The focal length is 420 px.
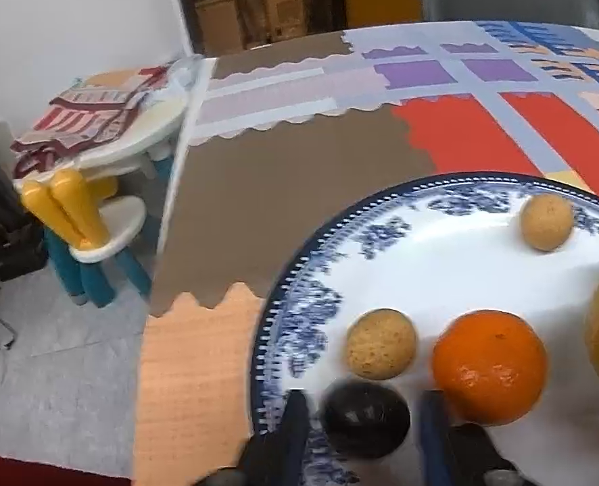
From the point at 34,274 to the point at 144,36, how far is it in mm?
1009

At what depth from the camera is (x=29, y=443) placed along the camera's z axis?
3.062 feet

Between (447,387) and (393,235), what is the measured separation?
0.091 meters

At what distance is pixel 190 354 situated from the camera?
0.173 m

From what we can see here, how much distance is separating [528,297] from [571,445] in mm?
69

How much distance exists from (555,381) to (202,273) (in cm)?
17.1

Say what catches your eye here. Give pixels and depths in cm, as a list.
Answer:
- dark plum [366, 420]: 10.3 cm
- blue-and-white plate [287, 303]: 16.9 cm

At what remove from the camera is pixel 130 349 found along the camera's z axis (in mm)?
1110

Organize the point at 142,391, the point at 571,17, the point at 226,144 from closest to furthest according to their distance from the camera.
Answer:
the point at 142,391 < the point at 226,144 < the point at 571,17

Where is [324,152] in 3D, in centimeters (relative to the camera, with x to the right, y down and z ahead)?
(1.6, -6.1, 27.5)

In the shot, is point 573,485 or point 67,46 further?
point 67,46

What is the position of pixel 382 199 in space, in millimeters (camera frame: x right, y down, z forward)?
(41, -22, 205)

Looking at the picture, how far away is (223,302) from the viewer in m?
0.192

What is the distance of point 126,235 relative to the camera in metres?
1.082

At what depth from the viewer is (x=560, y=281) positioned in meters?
0.161

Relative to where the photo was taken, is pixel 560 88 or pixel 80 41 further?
pixel 80 41

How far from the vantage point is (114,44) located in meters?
1.264

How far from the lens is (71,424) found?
3.170ft
